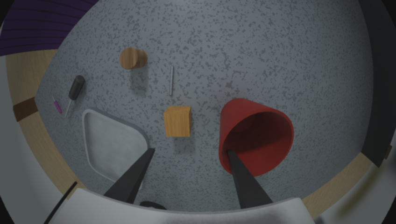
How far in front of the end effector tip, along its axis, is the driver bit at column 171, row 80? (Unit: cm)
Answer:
6.2 cm
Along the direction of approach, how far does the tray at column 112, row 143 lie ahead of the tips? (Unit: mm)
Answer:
69 mm
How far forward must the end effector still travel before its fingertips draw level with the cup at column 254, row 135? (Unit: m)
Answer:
0.039 m
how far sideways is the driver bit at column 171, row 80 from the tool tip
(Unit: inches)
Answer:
left by 1.2 in
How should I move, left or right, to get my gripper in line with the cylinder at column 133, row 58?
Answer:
left
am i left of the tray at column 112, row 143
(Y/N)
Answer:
N
